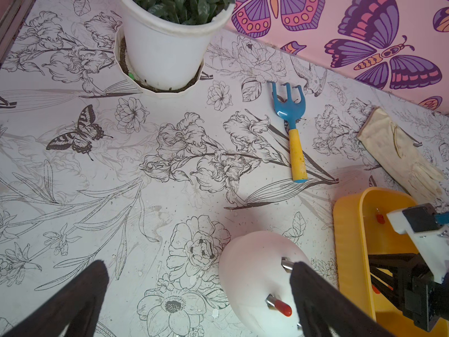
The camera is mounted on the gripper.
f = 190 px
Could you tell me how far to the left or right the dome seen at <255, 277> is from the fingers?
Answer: Roughly 6.3 centimetres to the right for the dome seen at <255, 277>.
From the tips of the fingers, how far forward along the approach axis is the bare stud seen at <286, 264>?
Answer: Roughly 7.9 centimetres.
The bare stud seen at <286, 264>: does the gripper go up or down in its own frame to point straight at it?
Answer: In the gripper's own frame, the vertical direction toward the bare stud seen at <286, 264> is down.
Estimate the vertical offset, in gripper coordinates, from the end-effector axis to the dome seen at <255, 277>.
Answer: For the arm to point straight at the dome seen at <255, 277>, its up/down shift in the end effector's frame is 11.6 centimetres down.
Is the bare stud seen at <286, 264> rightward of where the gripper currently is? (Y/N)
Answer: Y.
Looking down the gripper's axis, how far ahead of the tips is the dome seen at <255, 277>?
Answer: Estimated 7.5 centimetres.
